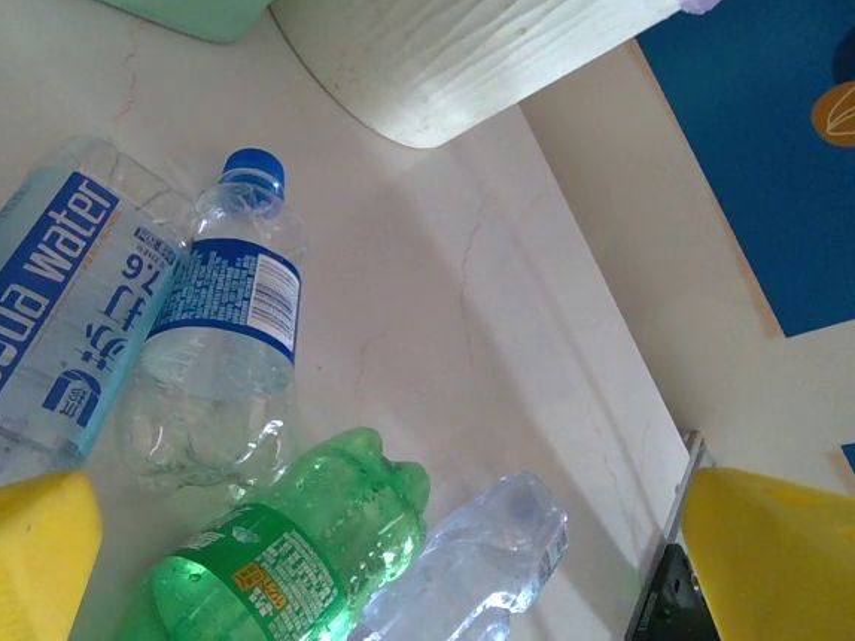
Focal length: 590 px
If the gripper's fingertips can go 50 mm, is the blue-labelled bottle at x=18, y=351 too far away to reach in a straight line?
Yes
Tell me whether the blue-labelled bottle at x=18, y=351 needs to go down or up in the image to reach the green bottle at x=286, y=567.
Down
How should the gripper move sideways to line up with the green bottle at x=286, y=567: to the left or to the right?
Left
